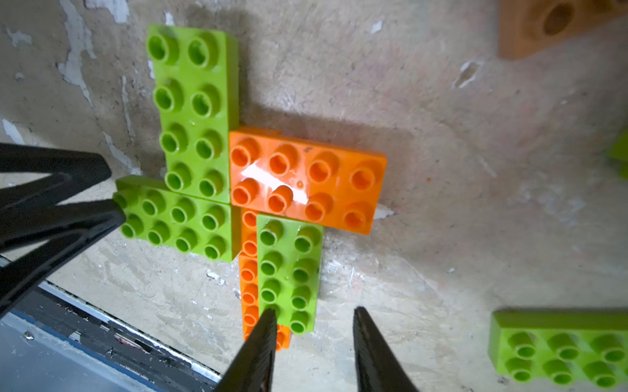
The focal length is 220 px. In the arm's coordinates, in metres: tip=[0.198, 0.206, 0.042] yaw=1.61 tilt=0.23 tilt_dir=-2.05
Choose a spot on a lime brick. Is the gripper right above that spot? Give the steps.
Lime brick: at (193, 56)
Spot straight below the gripper: (320, 293)
Error right in the image ~ -0.049 m
Error up in the image ~ 0.097 m
Image right, in the arm's axes = (cos(yaw), sin(yaw)) = (cos(1.61), sin(1.61)) = (-0.039, 0.999)
Image up, in the arm's axes = (-sin(yaw), cos(yaw)) = (-0.999, -0.039)
Move = error right * image right + error up * image up = -0.049 * (-0.039, 0.999) + 0.097 * (-0.999, -0.039) = (-0.095, -0.053) m
Target = tip + move = (0.198, 0.206) + (-0.095, -0.053) = (0.103, 0.153) m
Length of the move = sqrt((-0.095)**2 + (-0.053)**2) = 0.109 m
Lined up (within 0.02 m)? 0.109 >= 0.02, so no
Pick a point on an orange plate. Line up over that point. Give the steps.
Orange plate: at (317, 183)
Spot straight below the gripper: (320, 293)
Error right in the image ~ -0.002 m
Error up in the image ~ 0.054 m
Image right, in the arm's axes = (cos(yaw), sin(yaw)) = (cos(1.61), sin(1.61)) = (-0.039, 0.999)
Image up, in the arm's axes = (-sin(yaw), cos(yaw)) = (-0.999, -0.039)
Move = error right * image right + error up * image up = -0.002 * (-0.039, 0.999) + 0.054 * (-0.999, -0.039) = (-0.054, -0.004) m
Target = tip + move = (0.198, 0.206) + (-0.054, -0.004) = (0.144, 0.202) m
Length of the move = sqrt((-0.054)**2 + (-0.004)**2) = 0.054 m
Lined up already (within 0.02 m)? 0.054 >= 0.02, so no
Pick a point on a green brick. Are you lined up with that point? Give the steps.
Green brick: at (195, 225)
Spot straight below the gripper: (320, 293)
Error right in the image ~ -0.064 m
Error up in the image ~ 0.029 m
Image right, in the arm's axes = (cos(yaw), sin(yaw)) = (cos(1.61), sin(1.61)) = (-0.039, 0.999)
Image up, in the arm's axes = (-sin(yaw), cos(yaw)) = (-0.999, -0.039)
Move = error right * image right + error up * image up = -0.064 * (-0.039, 0.999) + 0.029 * (-0.999, -0.039) = (-0.026, -0.065) m
Target = tip + move = (0.198, 0.206) + (-0.026, -0.065) = (0.172, 0.141) m
Length of the move = sqrt((-0.026)**2 + (-0.065)**2) = 0.070 m
Lined up (within 0.02 m)? 0.070 >= 0.02, so no
